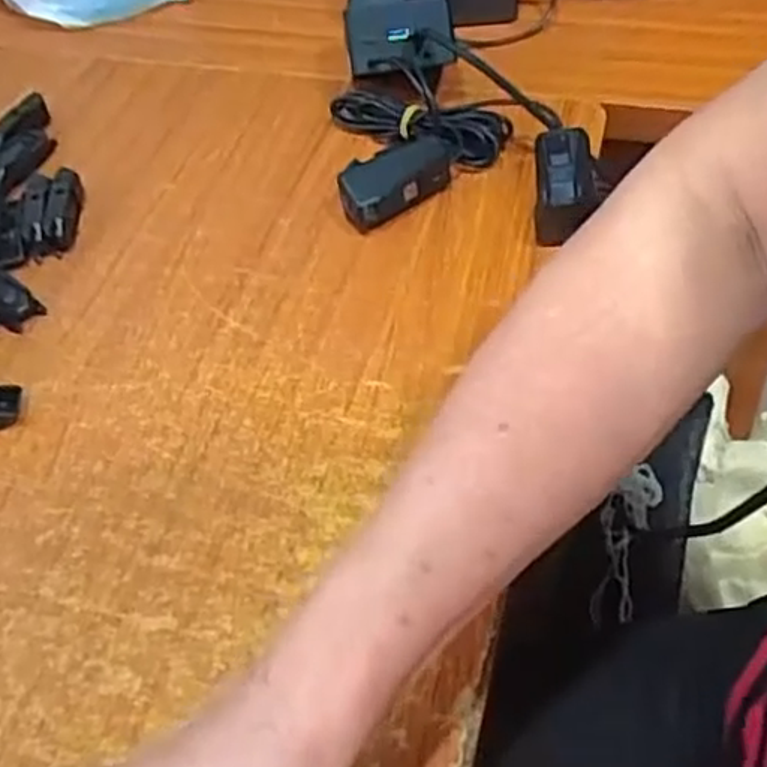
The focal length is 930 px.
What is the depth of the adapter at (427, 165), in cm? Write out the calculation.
Edges: (332, 119), (510, 120)
Physical size ≈ 11.1 cm
Size in the image = sqrt((510 - 332)^2 + (120 - 119)^2) = 178 px
Depth = focal length * physical size / size in the image = 930 * 11.1 / 178 = 58.0 cm
